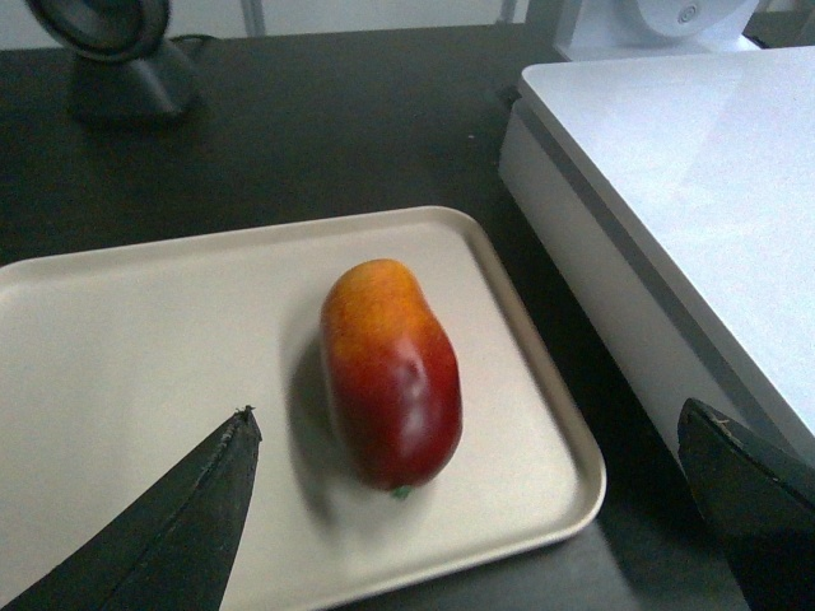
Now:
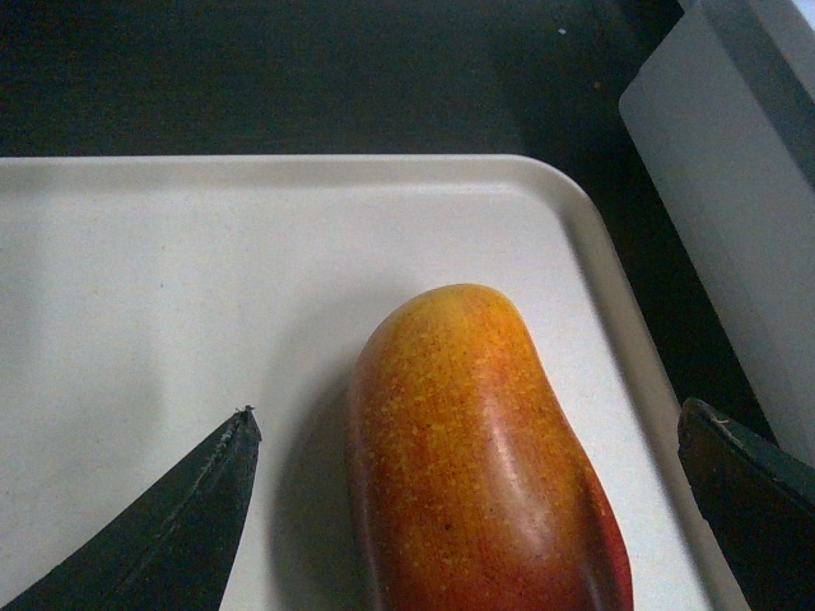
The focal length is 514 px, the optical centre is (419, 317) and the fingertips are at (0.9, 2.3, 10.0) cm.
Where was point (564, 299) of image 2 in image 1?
[466, 282]
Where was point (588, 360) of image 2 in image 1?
[482, 312]
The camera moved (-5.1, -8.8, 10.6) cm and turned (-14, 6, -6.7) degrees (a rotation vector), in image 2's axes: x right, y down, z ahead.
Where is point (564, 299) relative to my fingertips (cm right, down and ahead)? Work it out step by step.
Same point in image 1: (466, 282)
Lens distortion: small
With the camera's turn undone = (466, 282) rotated by (14, -6, 6.7) degrees = (424, 155)
Disparity in y = 155 − 299 = -144 px
Pixels from centre = 155 − 317 = -162 px
Depth = (focal length × move down − pixels from centre × move ahead) / disparity = (514 × (-8.8) − (-162) × 10.6) / (-144) = (-4523.2 − (-1717.2)) / (-144) = -2806 / (-144) = 19.5 cm
Right of the camera = (x − centre x) × depth / focal length = (564 − 419) × 19.5 / 514 = 5.5 cm
Down from the camera = (y − centre y) × depth / focal length = (299 − 317) × 19.5 / 514 = -0.7 cm
Offset = (right, down, depth) − fingertips = (5.5, -0.7, 19.5) − (0.9, 2.3, 10.0) = (4.6, -3.0, 9.5) cm
Between the fingers? no
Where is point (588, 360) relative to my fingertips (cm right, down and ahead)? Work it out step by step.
Same point in image 1: (482, 312)
Lens distortion: small
With the camera's turn undone = (482, 312) rotated by (14, -6, 6.7) degrees = (436, 189)
Disparity in y = 189 − 360 = -171 px
Pixels from centre = 189 − 317 = -128 px
Depth = (focal length × move down − pixels from centre × move ahead) / disparity = (514 × (-8.8) − (-128) × 10.6) / (-171) = (-4523.2 − (-1356.8)) / (-171) = -3166.4 / (-171) = 18.5 cm
Right of the camera = (x − centre x) × depth / focal length = (588 − 419) × 18.5 / 514 = 6.1 cm
Down from the camera = (y − centre y) × depth / focal length = (360 − 317) × 18.5 / 514 = 1.5 cm
Offset = (right, down, depth) − fingertips = (6.1, 1.5, 18.5) − (0.9, 2.3, 10.0) = (5.2, -0.8, 8.5) cm
Between the fingers? no
